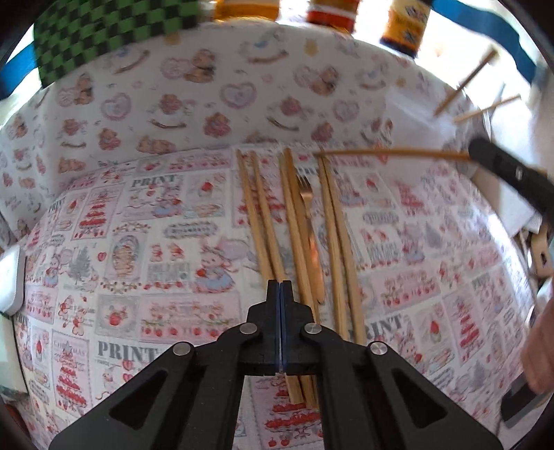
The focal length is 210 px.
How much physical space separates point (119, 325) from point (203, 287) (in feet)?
0.235

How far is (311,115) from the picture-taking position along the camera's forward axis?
0.725ft

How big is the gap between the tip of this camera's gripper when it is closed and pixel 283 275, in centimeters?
1.7

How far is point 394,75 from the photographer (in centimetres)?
17.7

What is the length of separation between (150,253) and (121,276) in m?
0.031

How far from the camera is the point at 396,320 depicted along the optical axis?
0.132 meters

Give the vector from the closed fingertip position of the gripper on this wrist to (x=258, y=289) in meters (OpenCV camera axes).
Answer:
(-0.011, 0.005, 0.009)

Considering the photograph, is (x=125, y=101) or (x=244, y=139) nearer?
(x=125, y=101)

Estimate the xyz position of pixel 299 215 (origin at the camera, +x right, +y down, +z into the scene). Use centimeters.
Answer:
(1.9, -1.3, 17.5)

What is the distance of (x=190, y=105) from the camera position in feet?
0.582

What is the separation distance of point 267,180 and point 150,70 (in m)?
0.166

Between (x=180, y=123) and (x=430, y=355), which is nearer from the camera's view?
(x=430, y=355)

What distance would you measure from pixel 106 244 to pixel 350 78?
0.981 ft

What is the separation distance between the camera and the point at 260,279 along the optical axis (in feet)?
0.474

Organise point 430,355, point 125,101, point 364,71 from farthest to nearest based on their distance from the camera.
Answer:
point 364,71 > point 125,101 > point 430,355

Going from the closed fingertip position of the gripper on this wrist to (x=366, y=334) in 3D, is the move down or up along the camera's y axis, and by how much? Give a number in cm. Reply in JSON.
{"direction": "down", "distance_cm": 3.7}

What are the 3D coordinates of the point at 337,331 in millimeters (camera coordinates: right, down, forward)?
(41, 67, 126)

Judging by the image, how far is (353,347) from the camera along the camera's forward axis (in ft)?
0.224

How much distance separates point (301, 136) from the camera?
0.244 meters

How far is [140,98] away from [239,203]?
0.505 ft

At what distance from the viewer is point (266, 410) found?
0.093 m

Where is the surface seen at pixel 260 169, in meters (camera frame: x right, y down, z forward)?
(-0.015, -0.063, 0.211)

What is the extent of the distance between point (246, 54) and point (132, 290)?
224 mm

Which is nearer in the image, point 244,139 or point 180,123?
point 180,123

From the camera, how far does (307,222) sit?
175 mm

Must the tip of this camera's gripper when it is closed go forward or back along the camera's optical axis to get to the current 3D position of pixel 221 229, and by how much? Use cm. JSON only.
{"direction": "forward", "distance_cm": 3.4}

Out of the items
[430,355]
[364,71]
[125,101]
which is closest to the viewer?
[430,355]
